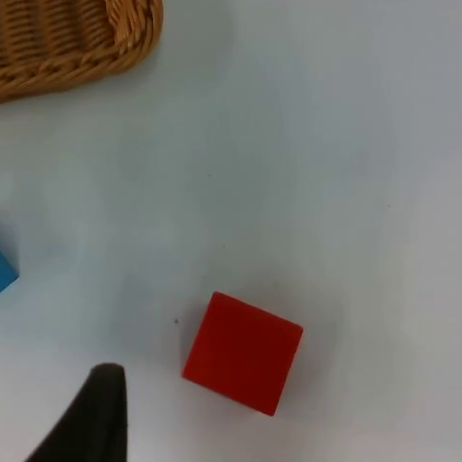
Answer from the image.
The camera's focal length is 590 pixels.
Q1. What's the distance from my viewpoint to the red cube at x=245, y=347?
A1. About 291 millimeters

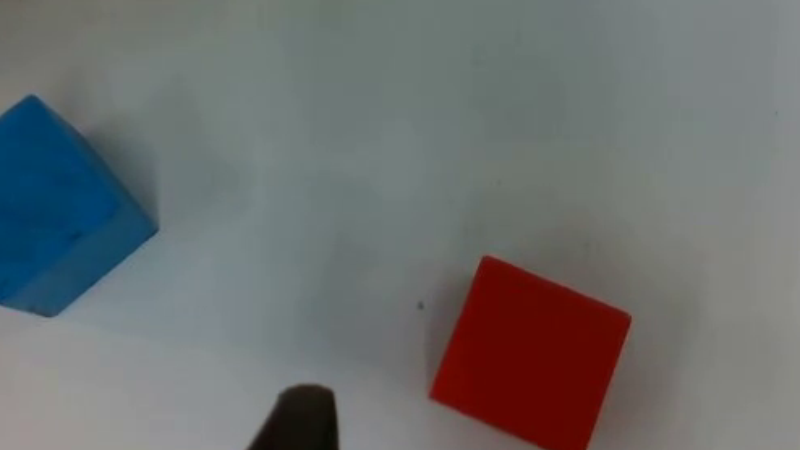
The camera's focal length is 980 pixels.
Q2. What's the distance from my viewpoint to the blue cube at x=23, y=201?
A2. About 313 millimeters

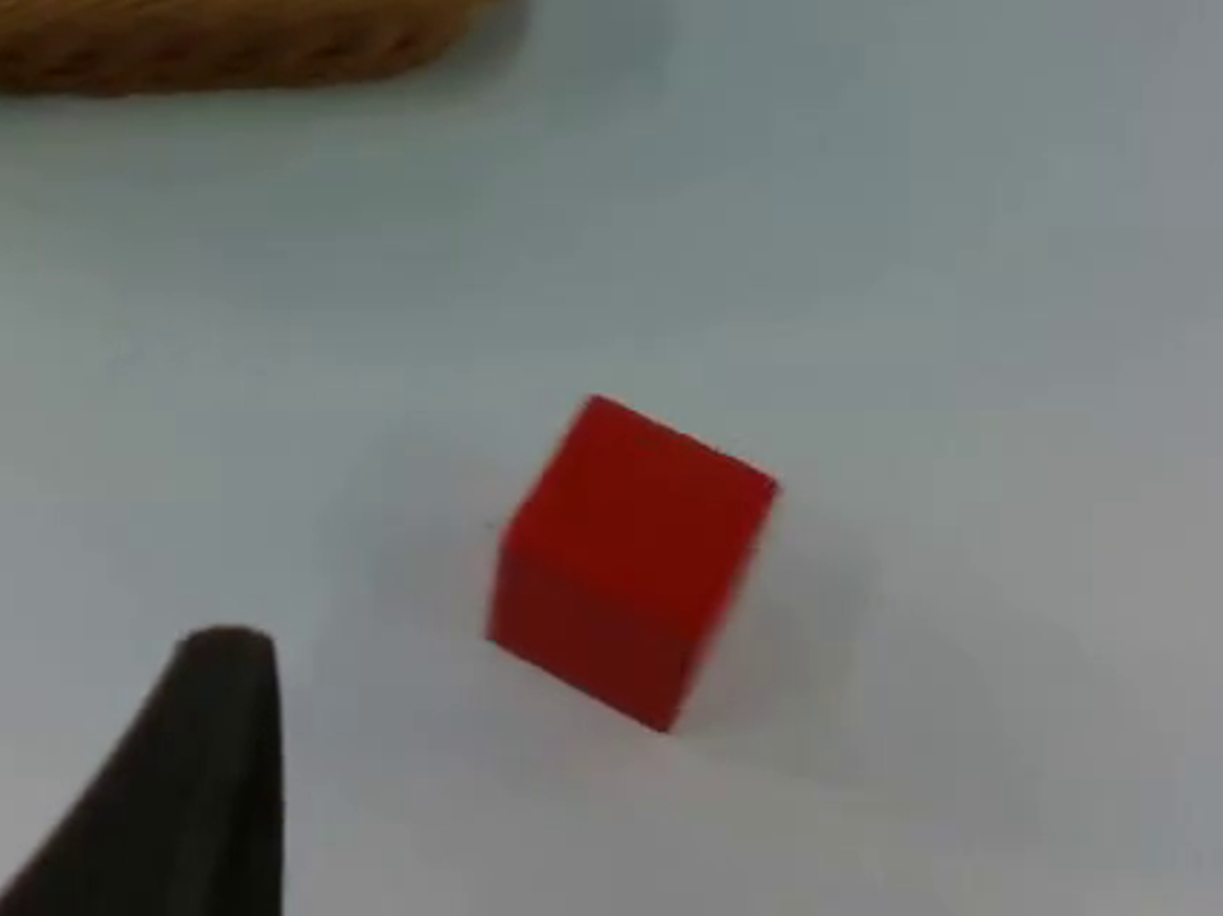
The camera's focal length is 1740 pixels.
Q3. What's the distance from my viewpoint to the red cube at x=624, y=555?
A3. About 377 millimeters

